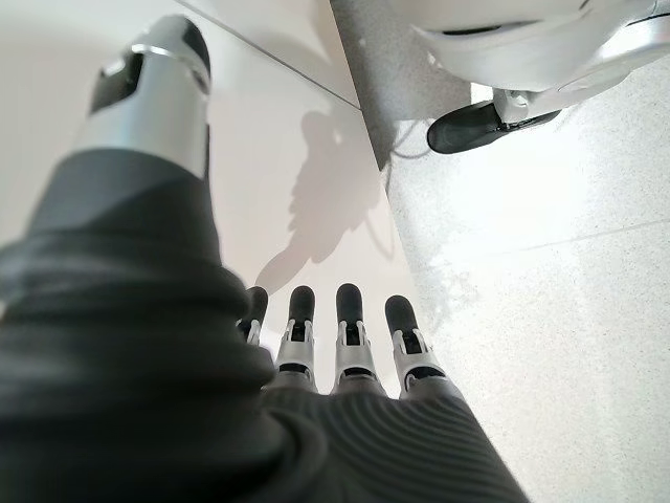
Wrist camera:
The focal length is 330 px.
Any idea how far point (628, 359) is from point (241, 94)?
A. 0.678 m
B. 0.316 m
A. 0.678 m
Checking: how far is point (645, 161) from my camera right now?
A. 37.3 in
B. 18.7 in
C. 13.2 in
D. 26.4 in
B. 18.7 in
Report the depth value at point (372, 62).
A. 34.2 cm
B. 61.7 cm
B. 61.7 cm
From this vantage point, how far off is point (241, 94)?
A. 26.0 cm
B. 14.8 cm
A. 26.0 cm
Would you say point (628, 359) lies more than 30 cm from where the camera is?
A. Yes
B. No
A. Yes
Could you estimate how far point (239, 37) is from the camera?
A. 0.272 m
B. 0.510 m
A. 0.272 m
